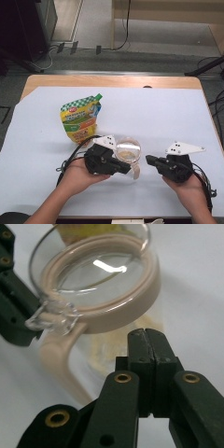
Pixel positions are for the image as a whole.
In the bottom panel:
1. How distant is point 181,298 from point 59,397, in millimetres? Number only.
162
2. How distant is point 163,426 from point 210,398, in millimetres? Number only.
109
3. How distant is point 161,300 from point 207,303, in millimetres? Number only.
49
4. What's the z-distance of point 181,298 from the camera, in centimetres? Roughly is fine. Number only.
22
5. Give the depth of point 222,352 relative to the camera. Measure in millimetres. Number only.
173
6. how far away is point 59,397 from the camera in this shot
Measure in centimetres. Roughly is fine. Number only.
19
